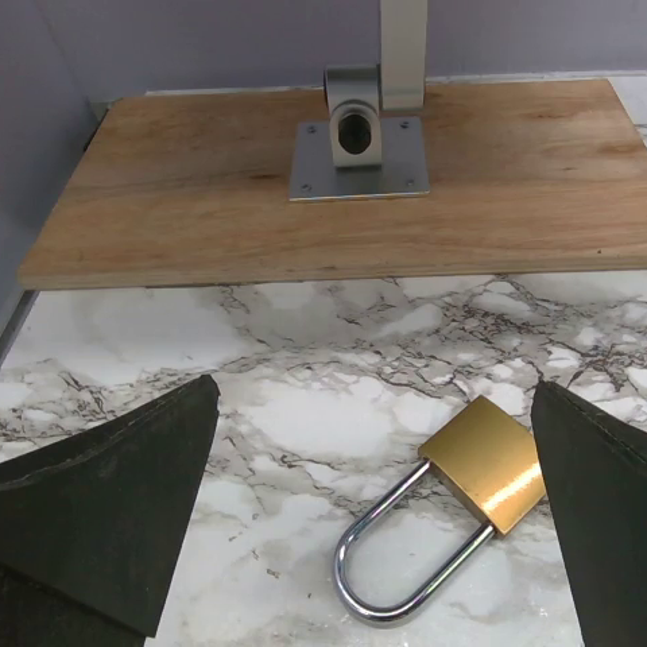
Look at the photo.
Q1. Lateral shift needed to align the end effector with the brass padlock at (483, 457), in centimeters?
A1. About 4.8 centimeters to the right.

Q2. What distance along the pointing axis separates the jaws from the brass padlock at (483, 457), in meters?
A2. Approximately 0.032 meters.

